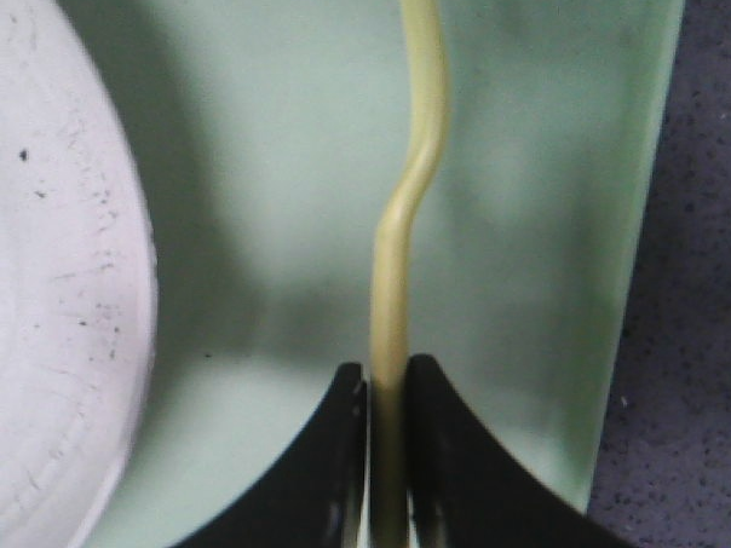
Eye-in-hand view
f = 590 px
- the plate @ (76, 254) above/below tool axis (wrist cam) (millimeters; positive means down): -18
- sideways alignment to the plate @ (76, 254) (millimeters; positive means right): -76
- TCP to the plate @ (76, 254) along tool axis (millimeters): 35
